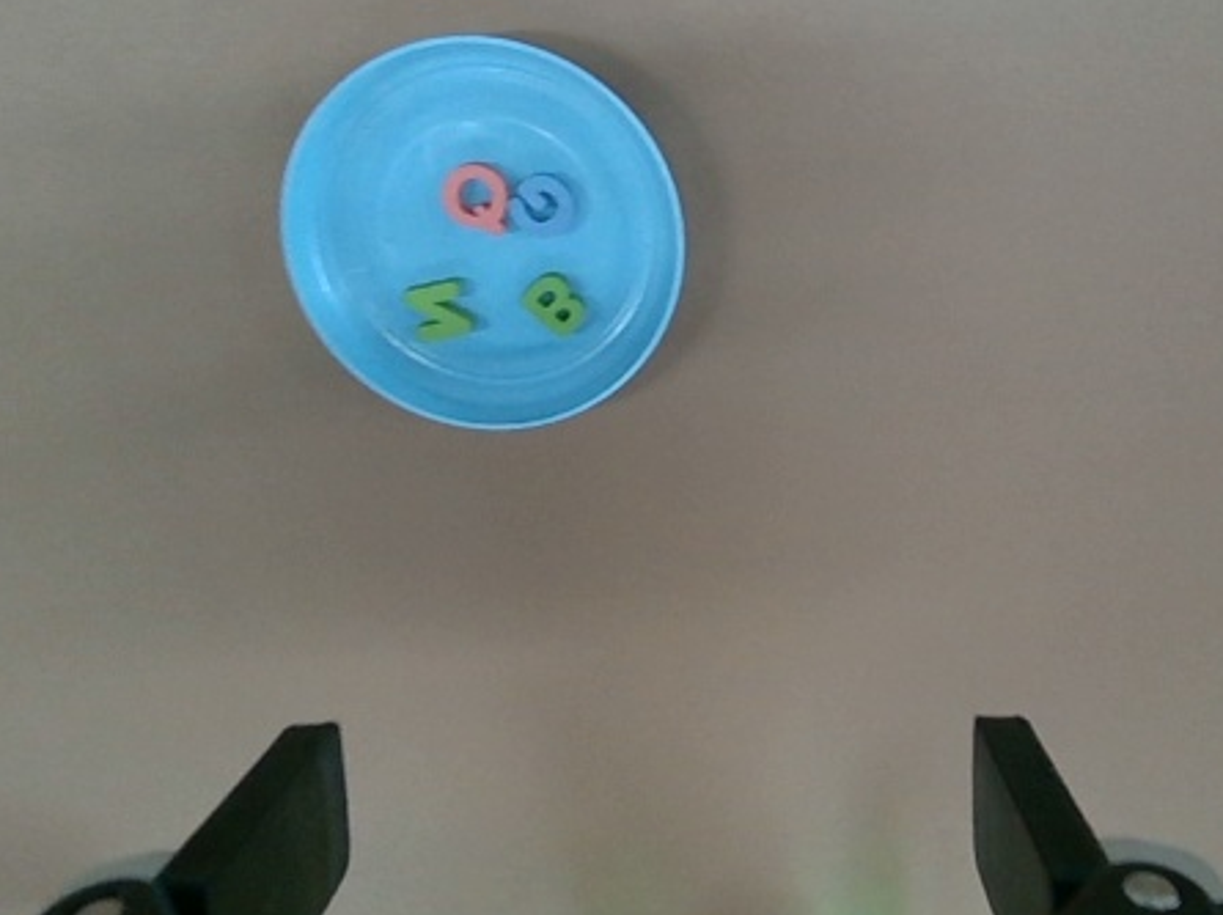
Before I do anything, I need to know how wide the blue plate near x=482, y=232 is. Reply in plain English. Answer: The estimated width of the blue plate near x=482, y=232 is 196 millimetres.
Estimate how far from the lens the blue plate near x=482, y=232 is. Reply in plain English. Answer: The camera is separated from the blue plate near x=482, y=232 by 539 millimetres.
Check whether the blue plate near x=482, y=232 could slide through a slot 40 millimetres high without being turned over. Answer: Yes.
